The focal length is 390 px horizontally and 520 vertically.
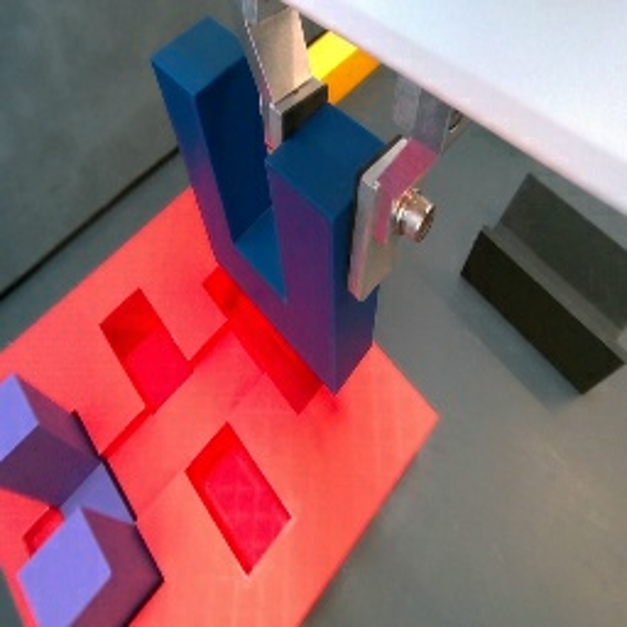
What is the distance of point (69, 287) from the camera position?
1.126 ft

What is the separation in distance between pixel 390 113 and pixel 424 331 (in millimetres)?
201

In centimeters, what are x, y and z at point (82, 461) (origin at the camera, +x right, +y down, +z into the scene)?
(-13.5, 6.5, 22.8)

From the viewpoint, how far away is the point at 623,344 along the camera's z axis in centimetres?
31.7

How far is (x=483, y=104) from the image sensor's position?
0.068 metres

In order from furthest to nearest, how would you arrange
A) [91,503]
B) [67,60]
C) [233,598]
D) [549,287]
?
[67,60] → [549,287] → [91,503] → [233,598]

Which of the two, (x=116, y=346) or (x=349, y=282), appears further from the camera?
(x=116, y=346)

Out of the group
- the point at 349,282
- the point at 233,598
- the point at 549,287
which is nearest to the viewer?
the point at 349,282

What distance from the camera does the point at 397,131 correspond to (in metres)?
0.408

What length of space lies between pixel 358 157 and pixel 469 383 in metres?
0.225

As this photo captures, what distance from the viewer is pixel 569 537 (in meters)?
0.265

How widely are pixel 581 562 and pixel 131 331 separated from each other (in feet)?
1.133

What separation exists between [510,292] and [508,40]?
278mm

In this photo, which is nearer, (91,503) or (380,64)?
(91,503)

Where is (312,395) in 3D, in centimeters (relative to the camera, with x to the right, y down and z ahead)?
(0.4, 4.4, 28.3)

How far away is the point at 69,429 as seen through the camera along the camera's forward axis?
0.742 feet

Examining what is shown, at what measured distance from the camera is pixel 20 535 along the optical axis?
0.724 ft

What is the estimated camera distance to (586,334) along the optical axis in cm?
27.2

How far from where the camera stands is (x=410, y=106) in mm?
106

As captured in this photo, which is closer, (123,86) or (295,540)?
(295,540)

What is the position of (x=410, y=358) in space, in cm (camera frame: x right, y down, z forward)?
(8.5, 2.6, 31.5)

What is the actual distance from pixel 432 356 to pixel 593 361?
0.113 meters

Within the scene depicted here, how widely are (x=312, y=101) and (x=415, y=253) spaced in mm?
236
